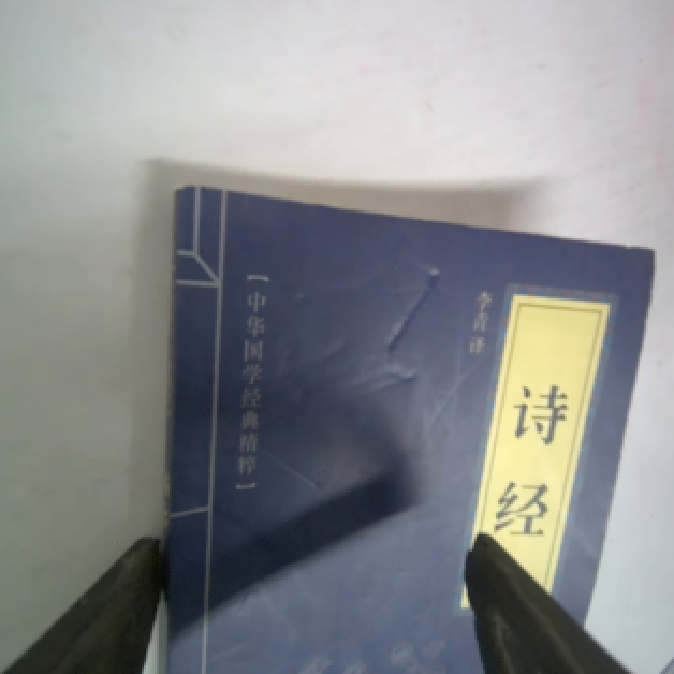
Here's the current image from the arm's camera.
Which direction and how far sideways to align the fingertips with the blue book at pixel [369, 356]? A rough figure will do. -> About 1 centimeter to the right.
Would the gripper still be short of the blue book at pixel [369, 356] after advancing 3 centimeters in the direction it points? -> nope
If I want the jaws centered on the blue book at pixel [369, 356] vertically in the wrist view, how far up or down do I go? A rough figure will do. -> I'd say 4 centimeters up.
